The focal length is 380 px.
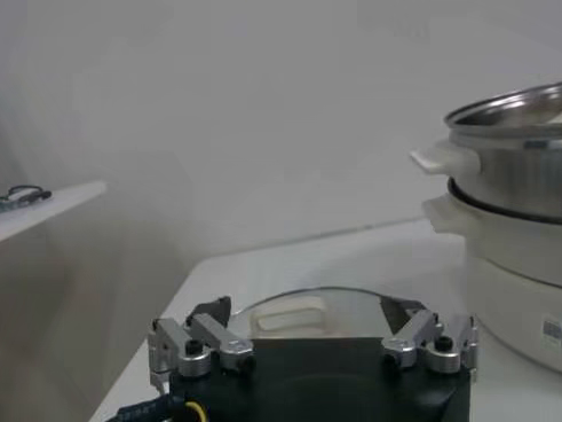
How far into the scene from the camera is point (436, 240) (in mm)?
615

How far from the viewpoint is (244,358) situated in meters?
0.155

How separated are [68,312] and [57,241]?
17.4 centimetres

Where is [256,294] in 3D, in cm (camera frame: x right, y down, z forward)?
(-3.7, 12.8, 58.3)

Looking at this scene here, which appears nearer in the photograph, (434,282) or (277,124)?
(434,282)

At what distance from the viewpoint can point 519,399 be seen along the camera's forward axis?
306mm

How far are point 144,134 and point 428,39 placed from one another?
21.00 inches

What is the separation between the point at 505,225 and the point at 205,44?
0.564m

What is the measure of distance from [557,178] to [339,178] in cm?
45.9

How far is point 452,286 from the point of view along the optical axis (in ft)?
1.586

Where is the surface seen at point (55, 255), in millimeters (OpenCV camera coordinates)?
(-489, 95, 817)

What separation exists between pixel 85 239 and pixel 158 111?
32.1 cm

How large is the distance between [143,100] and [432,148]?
539 mm

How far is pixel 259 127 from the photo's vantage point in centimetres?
69.4

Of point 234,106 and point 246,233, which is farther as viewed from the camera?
point 246,233

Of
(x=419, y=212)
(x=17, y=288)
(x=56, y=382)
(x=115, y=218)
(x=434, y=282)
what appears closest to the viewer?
(x=434, y=282)

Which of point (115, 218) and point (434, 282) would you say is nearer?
point (434, 282)

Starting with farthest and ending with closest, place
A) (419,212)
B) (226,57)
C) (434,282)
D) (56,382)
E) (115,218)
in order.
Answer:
(56,382), (115,218), (419,212), (226,57), (434,282)

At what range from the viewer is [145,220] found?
30.40 inches

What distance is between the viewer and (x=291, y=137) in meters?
0.694

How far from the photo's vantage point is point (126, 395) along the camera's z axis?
0.431 meters

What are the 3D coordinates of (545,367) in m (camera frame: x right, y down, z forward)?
(0.237, 0.140, 0.328)

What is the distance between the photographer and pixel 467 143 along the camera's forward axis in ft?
1.066
